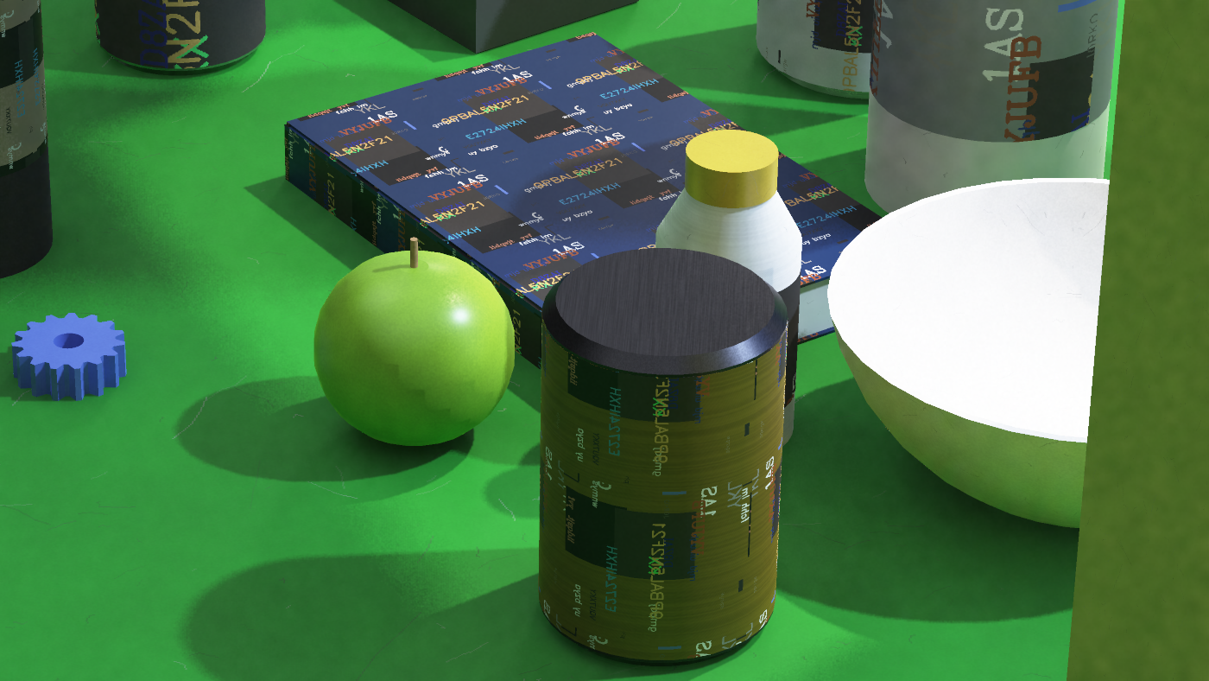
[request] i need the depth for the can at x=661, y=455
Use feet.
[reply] approx. 4.2 feet
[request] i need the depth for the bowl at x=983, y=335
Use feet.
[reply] approx. 4.8 feet
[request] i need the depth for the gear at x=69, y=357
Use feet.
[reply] approx. 4.8 feet
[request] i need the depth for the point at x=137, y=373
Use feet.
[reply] approx. 4.8 feet
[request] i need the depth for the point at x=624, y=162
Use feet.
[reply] approx. 5.1 feet
